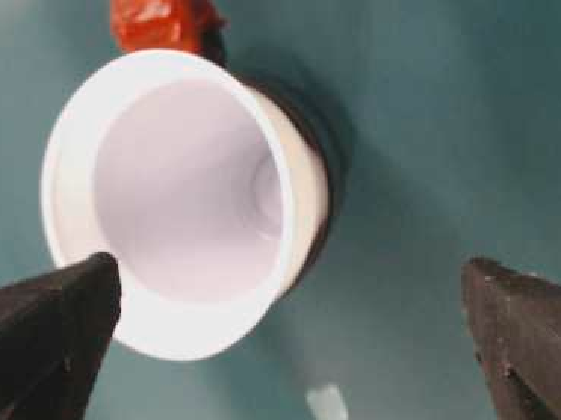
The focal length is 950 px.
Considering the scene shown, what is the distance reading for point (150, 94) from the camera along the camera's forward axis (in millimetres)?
271

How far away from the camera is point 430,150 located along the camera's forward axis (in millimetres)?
330

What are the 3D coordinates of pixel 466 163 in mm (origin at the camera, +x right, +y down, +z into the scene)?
(64, -16, 329)

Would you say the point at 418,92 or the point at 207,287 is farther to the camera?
the point at 418,92

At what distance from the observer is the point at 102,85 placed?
0.845ft

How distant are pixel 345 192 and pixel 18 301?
0.247 metres

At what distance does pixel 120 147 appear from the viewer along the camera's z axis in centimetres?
28.2

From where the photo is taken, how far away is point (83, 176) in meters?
0.274

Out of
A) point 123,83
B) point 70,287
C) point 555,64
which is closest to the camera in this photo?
point 70,287

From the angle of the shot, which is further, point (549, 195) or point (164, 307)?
point (549, 195)

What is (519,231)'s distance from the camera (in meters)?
0.329

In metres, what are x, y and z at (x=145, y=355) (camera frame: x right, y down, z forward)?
(-0.050, 0.055, 0.355)

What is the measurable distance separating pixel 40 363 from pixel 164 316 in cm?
16.6

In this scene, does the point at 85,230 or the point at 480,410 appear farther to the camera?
the point at 480,410

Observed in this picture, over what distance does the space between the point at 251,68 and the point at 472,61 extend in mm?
76

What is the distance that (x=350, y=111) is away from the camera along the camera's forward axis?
0.333 meters

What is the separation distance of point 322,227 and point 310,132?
0.029 m

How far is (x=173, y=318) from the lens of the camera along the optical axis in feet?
0.857

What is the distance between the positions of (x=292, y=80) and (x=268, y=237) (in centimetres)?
5.6

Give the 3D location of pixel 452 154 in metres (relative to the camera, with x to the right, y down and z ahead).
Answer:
(0.060, -0.019, 0.329)

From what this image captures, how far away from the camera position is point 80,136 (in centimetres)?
27.0

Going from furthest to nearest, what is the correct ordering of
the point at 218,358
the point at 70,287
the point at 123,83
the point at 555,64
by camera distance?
the point at 218,358 → the point at 555,64 → the point at 123,83 → the point at 70,287

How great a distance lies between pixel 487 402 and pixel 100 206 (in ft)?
0.516
